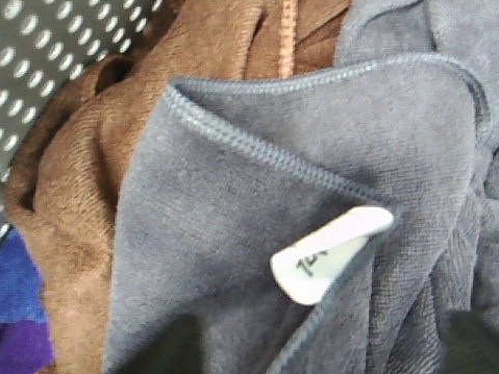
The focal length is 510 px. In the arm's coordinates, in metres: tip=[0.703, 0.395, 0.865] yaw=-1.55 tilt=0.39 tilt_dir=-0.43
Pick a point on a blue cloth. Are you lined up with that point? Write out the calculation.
Blue cloth: at (15, 274)
Spot straight below the gripper: (302, 322)
Offset right in the picture: about -0.097 m
Offset up in the picture: about 0.006 m
Picture right, in the arm's axes = (cos(yaw), sin(yaw)) = (cos(-1.55), sin(-1.55)) = (0.021, -1.000)
Picture up, in the arm's axes = (-sin(yaw), cos(yaw)) = (1.000, 0.021)
Move = offset right * picture right + offset up * picture up = -0.097 * (0.021, -1.000) + 0.006 * (1.000, 0.021) = (0.004, 0.097) m
Goal = tip + move = (0.703, 0.395) + (0.004, 0.097) = (0.707, 0.492) m
Distance to move = sqrt(0.004^2 + 0.097^2) = 0.097 m
Lined up (within 0.02 m)? 0.097 >= 0.02, so no
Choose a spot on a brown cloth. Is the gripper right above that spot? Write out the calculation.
Brown cloth: at (232, 33)
Spot straight below the gripper: (302, 322)
Offset right in the picture: about -0.019 m
Offset up in the picture: about 0.090 m
Picture right, in the arm's axes = (cos(yaw), sin(yaw)) = (cos(-1.55), sin(-1.55)) = (0.021, -1.000)
Picture up, in the arm's axes = (-sin(yaw), cos(yaw)) = (1.000, 0.021)
Move = offset right * picture right + offset up * picture up = -0.019 * (0.021, -1.000) + 0.090 * (1.000, 0.021) = (0.090, 0.021) m
Goal = tip + move = (0.703, 0.395) + (0.090, 0.021) = (0.793, 0.416) m
Distance to move = sqrt(0.090^2 + 0.021^2) = 0.092 m
Lined up (within 0.02 m)? 0.092 >= 0.02, so no
